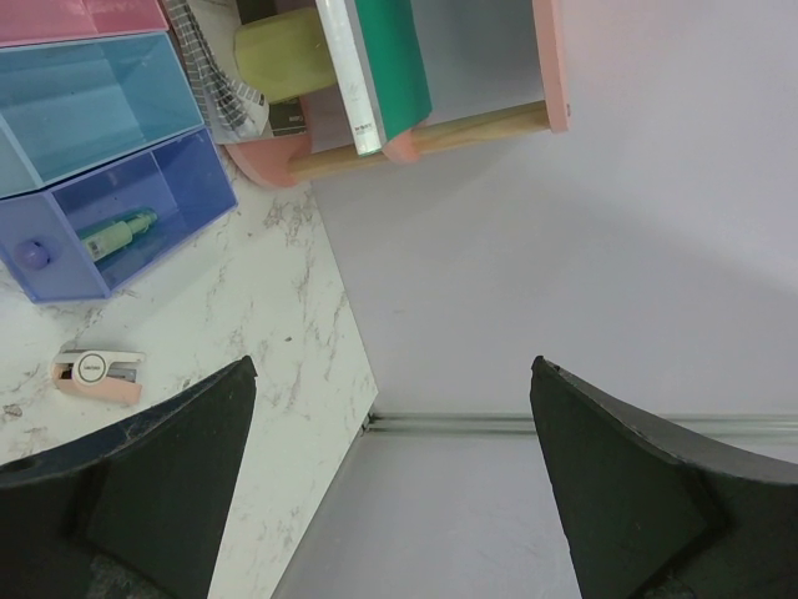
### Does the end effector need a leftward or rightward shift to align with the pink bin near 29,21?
Left.

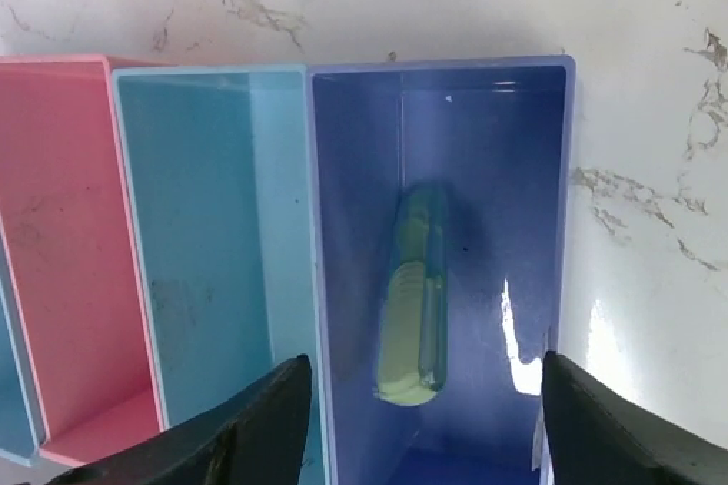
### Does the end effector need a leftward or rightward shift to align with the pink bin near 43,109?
Left.

